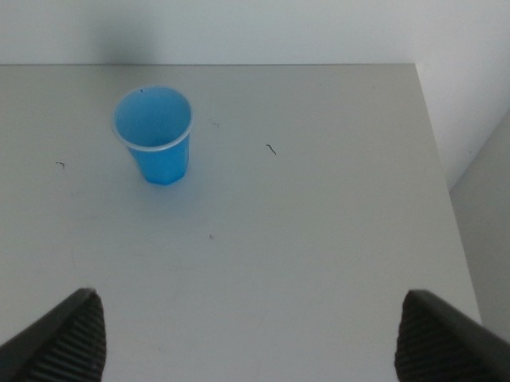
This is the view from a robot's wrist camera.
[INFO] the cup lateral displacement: Left 77 millimetres.
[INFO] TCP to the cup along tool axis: 351 millimetres.
